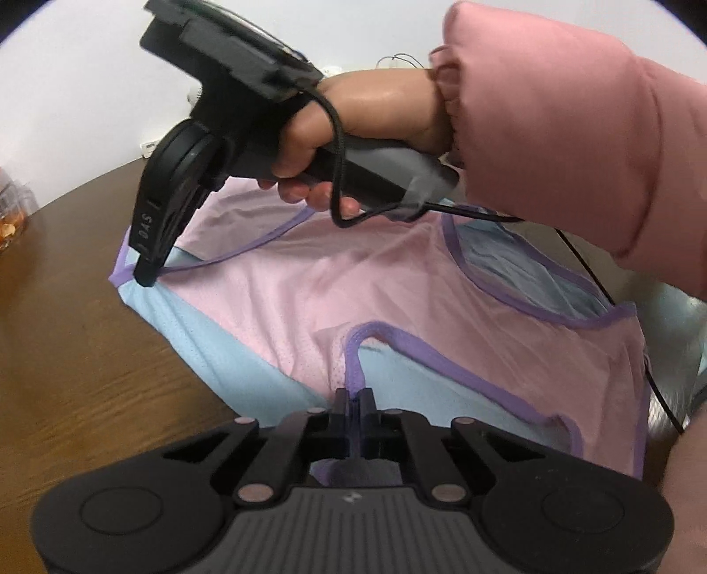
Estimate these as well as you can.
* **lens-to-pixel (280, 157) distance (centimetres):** 15.6
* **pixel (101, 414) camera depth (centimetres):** 16.1
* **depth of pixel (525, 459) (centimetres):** 6.9
